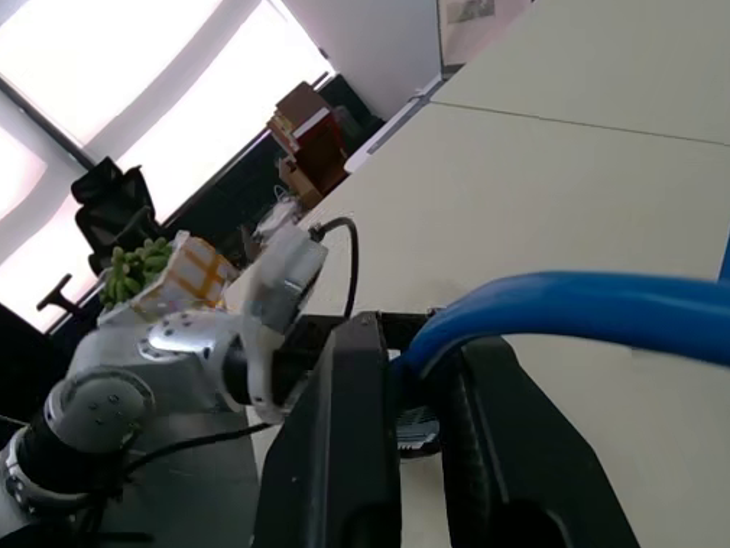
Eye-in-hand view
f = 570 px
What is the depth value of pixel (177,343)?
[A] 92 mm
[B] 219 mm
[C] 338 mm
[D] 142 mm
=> [C]
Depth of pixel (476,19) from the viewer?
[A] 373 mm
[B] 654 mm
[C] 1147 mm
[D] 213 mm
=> [C]
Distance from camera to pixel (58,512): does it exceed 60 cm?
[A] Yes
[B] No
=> [B]
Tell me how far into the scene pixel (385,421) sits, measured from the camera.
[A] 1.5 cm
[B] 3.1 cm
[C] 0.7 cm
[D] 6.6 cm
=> [D]
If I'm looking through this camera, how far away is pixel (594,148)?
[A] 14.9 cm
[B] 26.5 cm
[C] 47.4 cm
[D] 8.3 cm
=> [C]
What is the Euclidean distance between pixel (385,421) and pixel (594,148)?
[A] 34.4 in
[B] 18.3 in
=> [B]
